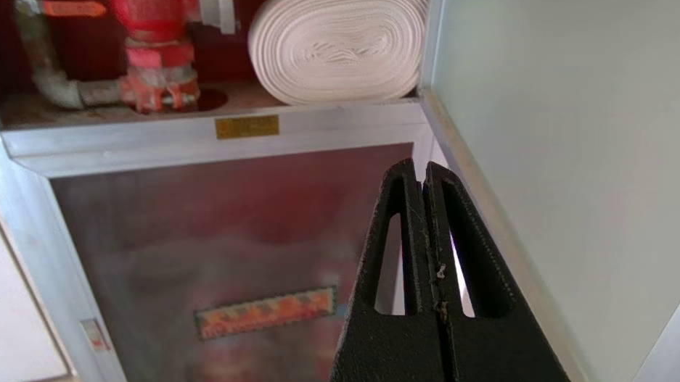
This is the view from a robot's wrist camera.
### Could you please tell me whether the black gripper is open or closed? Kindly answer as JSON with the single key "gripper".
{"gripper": "closed"}

### what's the real distance the spot at <604, 109> to the surface at <403, 103>
[metres] Answer in JSON.
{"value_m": 0.468}

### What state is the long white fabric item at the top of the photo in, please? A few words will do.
Rolled up in a coil

### Would the surface at <514, 212> be more than 0.6 m from the camera in this shot? Answer in JSON.
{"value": false}

### Which one is closer up, the surface at <403, 103> or the spot at <604, 109>? Answer in JSON.
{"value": "spot at <604, 109>"}

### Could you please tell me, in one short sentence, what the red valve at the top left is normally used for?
It is normally used to control the flow of water, such as for a fire hose.

